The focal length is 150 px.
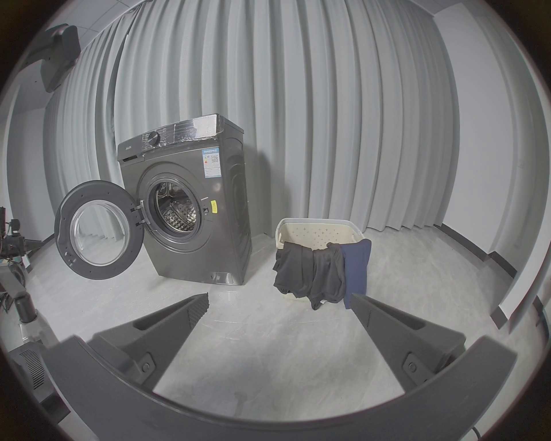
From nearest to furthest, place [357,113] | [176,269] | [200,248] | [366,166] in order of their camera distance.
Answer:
[200,248]
[176,269]
[357,113]
[366,166]

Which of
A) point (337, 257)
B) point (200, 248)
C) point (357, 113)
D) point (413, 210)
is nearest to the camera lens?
point (337, 257)

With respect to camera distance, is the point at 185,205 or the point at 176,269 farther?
the point at 185,205

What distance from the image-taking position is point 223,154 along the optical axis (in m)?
0.521

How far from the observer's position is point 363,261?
0.500m

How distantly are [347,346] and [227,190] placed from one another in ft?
2.636

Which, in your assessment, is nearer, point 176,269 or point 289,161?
point 176,269

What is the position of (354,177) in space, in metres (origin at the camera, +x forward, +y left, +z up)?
(1.083, -0.619, 0.339)

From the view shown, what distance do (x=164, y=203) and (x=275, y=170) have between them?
77.7 cm

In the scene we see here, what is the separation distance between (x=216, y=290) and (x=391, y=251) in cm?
128.3

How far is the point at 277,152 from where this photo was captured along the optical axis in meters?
1.009

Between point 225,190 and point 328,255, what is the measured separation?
462mm

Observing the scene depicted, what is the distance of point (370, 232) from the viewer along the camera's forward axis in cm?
128.3

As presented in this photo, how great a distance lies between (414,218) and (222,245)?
5.801 ft

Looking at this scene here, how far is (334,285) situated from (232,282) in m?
0.528

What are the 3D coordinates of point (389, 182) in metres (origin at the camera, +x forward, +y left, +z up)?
(1.081, -0.979, 0.324)

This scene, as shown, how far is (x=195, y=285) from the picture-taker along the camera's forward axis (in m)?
0.778

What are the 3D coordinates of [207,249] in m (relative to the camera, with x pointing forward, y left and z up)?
(0.677, 0.329, -0.143)

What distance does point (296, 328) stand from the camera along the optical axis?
561 mm

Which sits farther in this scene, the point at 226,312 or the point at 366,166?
the point at 366,166

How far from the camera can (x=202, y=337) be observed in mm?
503

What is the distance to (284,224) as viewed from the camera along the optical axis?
2.511ft

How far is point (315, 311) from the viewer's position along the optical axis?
63.1 centimetres
